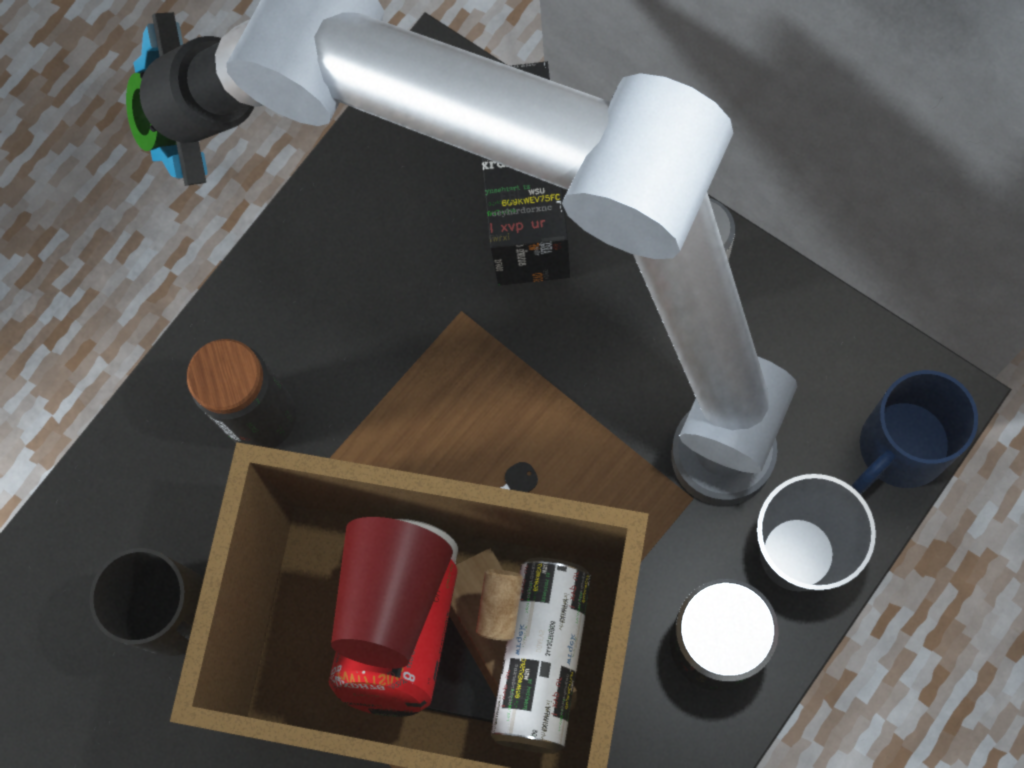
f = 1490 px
Which is larger in absolute terms, the can located at 542,657 or the cup located at 386,589? Answer: the can
Please work out how wide the can located at 542,657 is. Answer: roughly 2 inches
Any idea how wide the jar located at 241,393 is? Answer: roughly 2 inches
